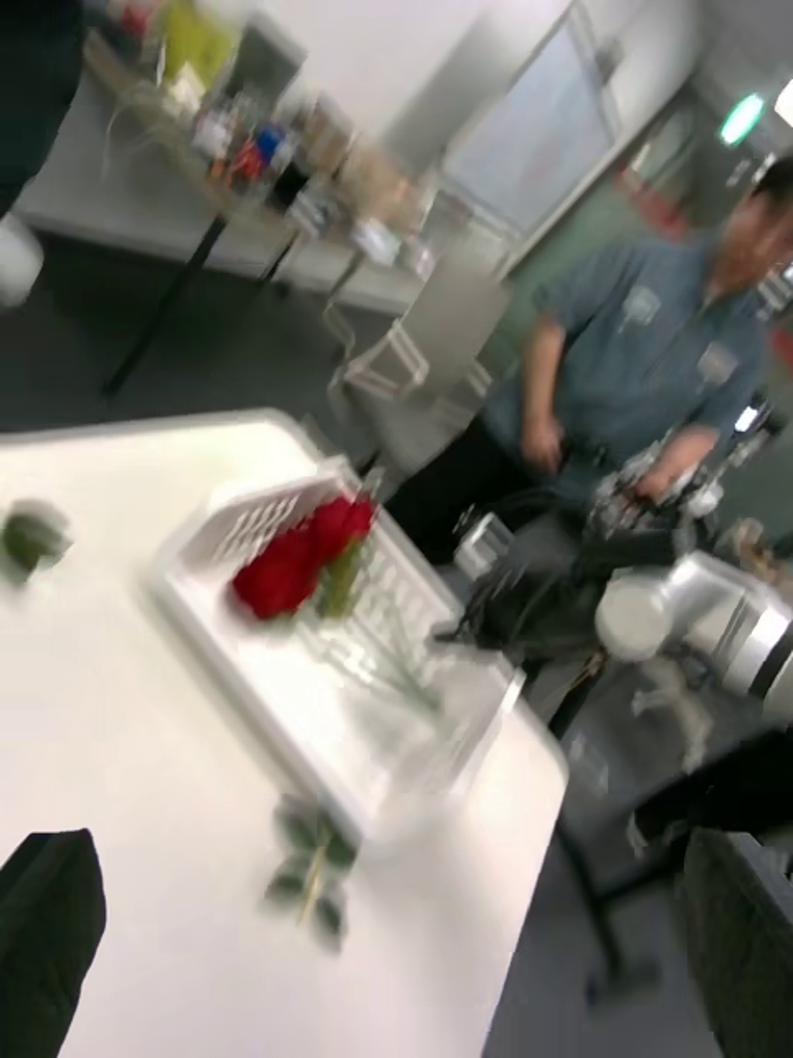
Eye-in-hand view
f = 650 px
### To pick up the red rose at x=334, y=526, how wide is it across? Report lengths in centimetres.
The span of the red rose at x=334, y=526 from edge to edge is 5.5 centimetres.

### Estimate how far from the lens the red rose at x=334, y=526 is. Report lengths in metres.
The camera sees the red rose at x=334, y=526 at a depth of 0.761 metres.

